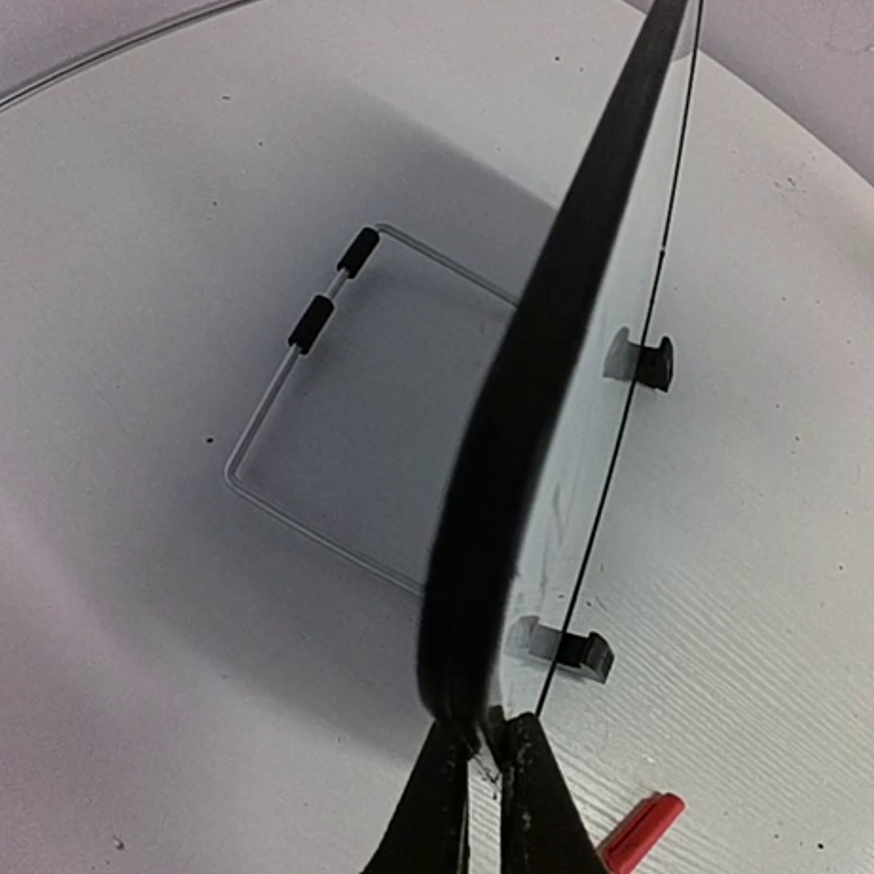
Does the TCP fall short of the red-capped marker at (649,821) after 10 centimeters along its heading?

No

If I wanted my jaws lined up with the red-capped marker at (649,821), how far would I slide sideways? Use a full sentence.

Laterally, the red-capped marker at (649,821) lies away from the gripper tips by 6.4 centimeters right.

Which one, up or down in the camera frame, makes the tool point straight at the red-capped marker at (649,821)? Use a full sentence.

Aiming the end effector at the red-capped marker at (649,821) requires, in the camera image, a move down.

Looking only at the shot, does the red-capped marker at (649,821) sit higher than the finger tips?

No.

